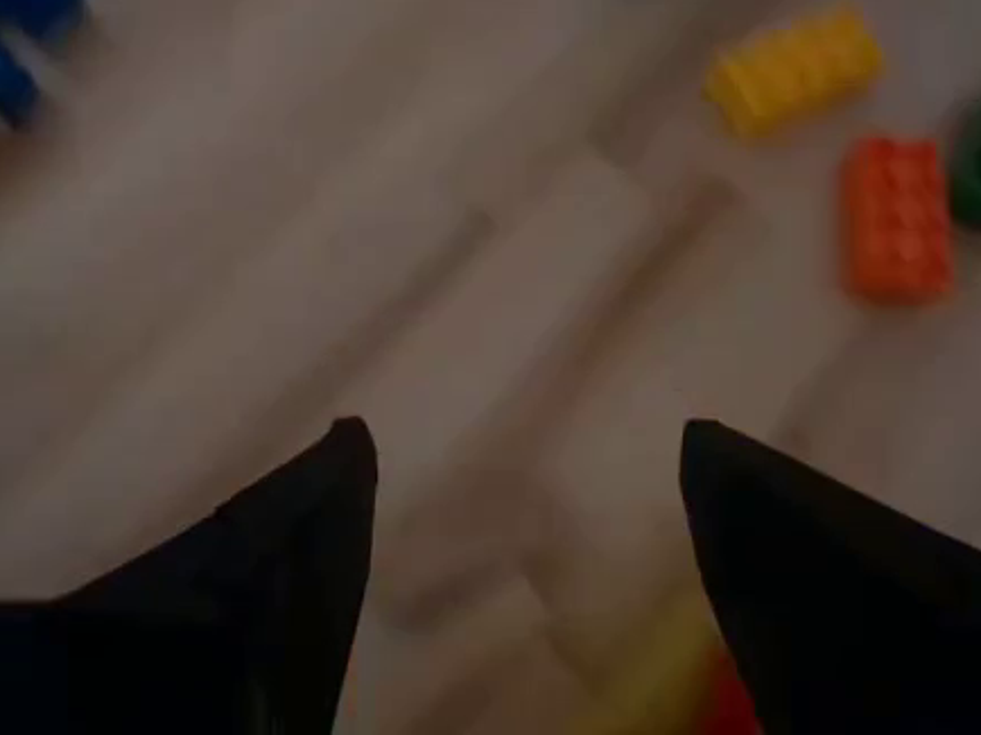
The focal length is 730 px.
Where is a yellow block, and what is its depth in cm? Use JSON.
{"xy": [810, 64], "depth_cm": 30.1}
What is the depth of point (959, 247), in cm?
29.9
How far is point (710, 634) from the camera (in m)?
0.260
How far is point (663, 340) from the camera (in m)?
0.291
